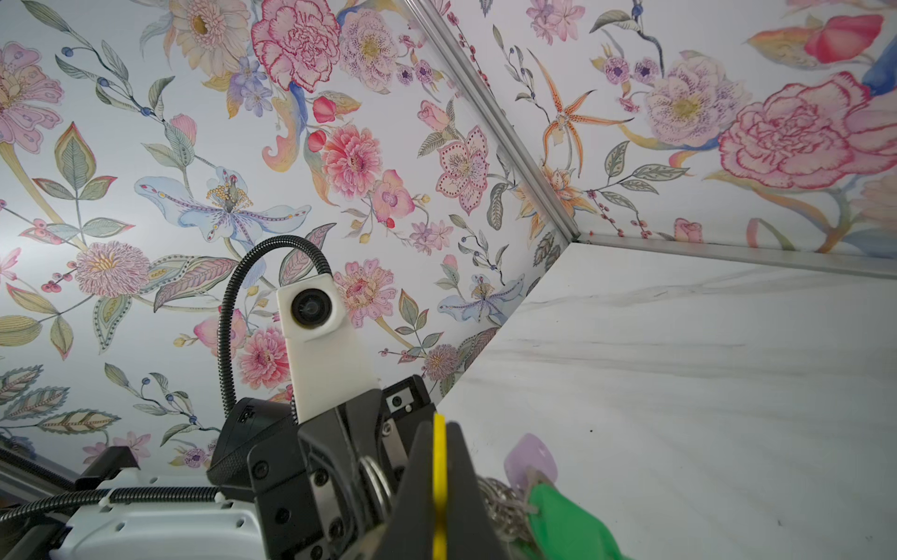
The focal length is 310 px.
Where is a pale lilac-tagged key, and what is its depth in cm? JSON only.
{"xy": [530, 453], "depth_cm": 48.1}
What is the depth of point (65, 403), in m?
0.531
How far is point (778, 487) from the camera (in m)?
0.297
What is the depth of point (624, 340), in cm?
50.4
